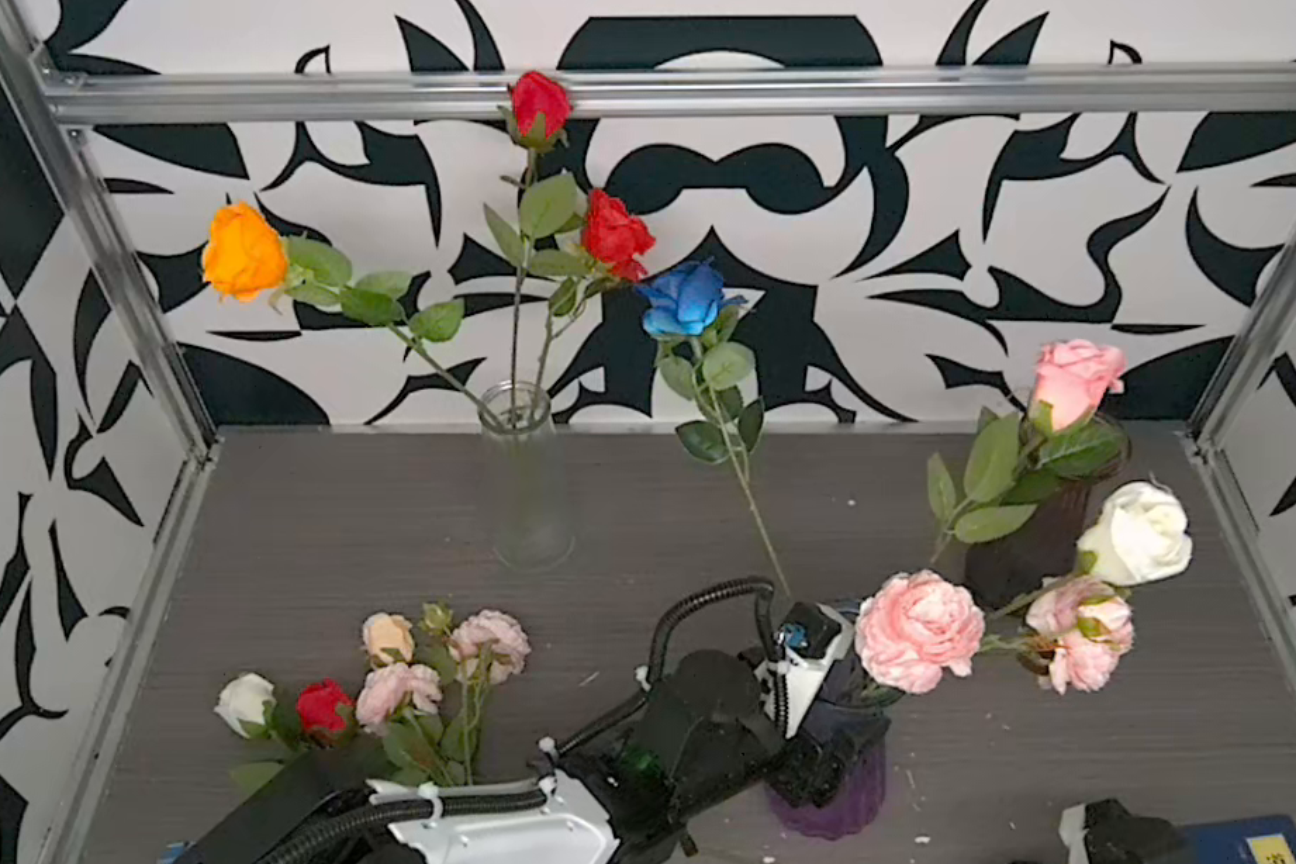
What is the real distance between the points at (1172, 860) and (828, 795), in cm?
22.8
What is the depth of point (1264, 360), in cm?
118.5
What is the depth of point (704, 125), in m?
1.01
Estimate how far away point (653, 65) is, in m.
0.97
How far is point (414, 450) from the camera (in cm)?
126.8
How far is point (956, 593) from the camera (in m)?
0.68
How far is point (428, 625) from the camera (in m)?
1.04
